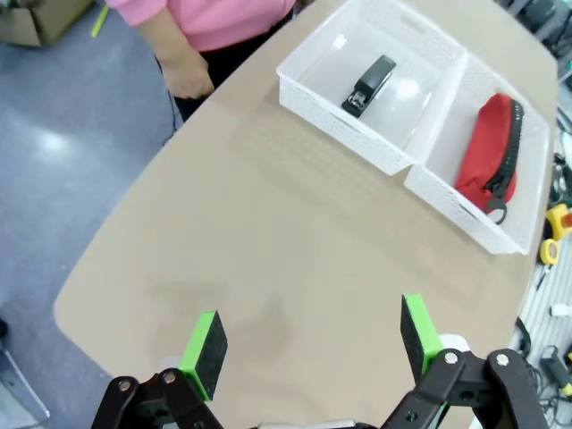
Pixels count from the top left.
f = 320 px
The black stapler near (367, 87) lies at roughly 16.5in from the camera.
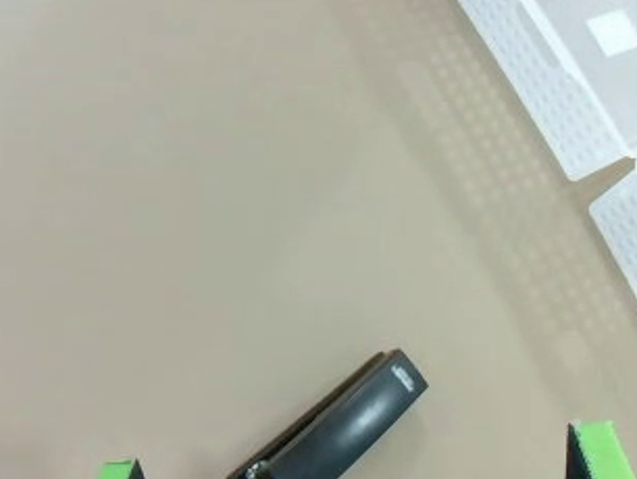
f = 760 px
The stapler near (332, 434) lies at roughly 14.9in from the camera.
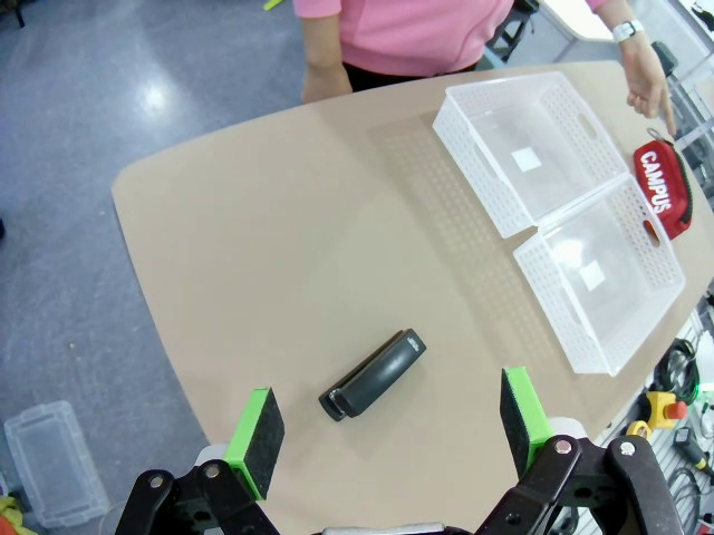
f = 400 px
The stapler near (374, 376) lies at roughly 14.9in from the camera.
